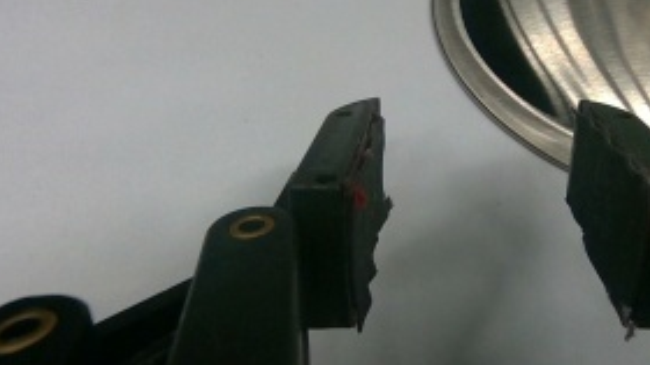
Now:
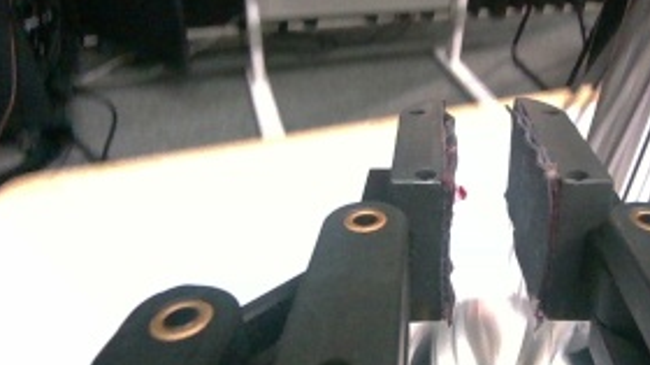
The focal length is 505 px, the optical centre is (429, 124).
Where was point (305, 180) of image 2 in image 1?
out of view
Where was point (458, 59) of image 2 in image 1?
out of view
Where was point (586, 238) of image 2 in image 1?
on the gripper
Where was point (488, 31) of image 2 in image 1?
out of view
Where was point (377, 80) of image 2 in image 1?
out of view
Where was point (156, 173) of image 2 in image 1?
out of view
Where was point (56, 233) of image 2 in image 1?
out of view
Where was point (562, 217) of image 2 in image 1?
on the gripper
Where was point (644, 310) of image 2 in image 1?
on the gripper
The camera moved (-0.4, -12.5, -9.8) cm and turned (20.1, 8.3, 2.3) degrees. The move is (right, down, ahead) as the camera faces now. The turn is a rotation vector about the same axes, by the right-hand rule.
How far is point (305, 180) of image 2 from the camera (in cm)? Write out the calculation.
Match in image 1: out of view, so can't triangulate
Depth ~ 40.4 cm
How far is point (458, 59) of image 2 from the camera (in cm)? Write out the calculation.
Match in image 1: out of view, so can't triangulate
Depth ~ 197.4 cm
